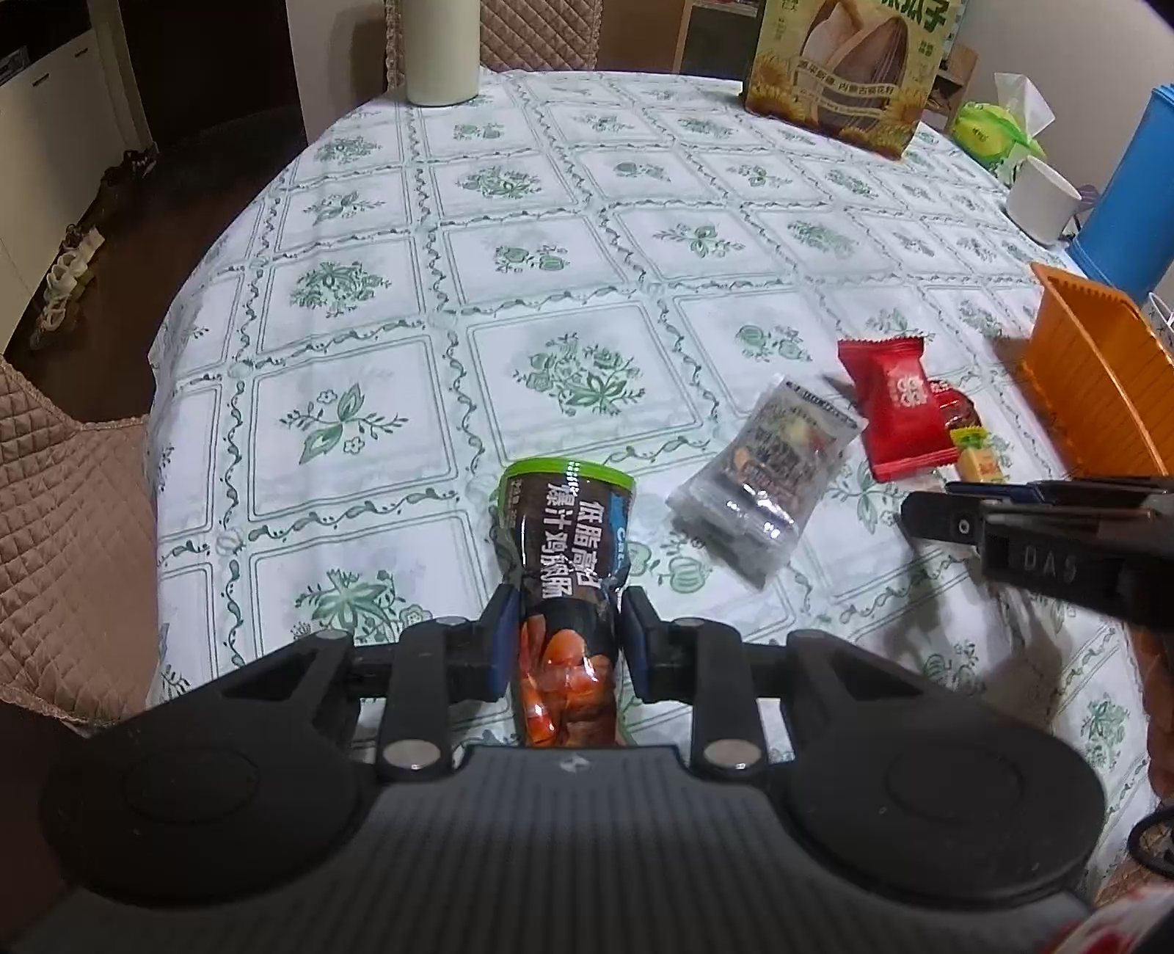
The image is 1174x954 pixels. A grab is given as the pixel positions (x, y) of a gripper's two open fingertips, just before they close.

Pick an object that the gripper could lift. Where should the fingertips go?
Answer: [[711, 426], [837, 518]]

